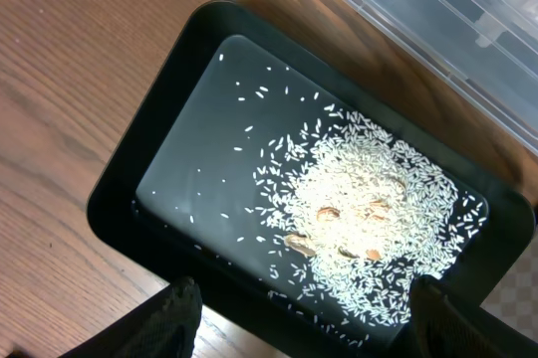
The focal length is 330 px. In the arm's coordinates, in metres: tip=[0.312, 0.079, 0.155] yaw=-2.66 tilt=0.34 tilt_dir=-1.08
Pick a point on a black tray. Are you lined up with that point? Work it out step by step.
Black tray: pixel (147, 229)
Where the gripper would land: (302, 198)
Offset right in the image ≈ -0.126 m
Offset up in the image ≈ -0.028 m
Image right, in the arm's axes = (cos(yaw), sin(yaw)) = (cos(-2.66), sin(-2.66)) = (-0.886, -0.463)
Image up, in the arm's axes = (-sin(yaw), cos(yaw)) = (0.463, -0.886)
Move = offset right · image right + offset up · image up = -0.126 · (-0.886, -0.463) + (-0.028) · (0.463, -0.886) = (0.099, 0.083) m
New position = tip + move = (0.312, 0.079) + (0.099, 0.083) = (0.411, 0.162) m
Length of the move = √(0.099² + 0.083²) = 0.129 m
Lined up (within 0.02 m)? 0.129 ≥ 0.02, so no
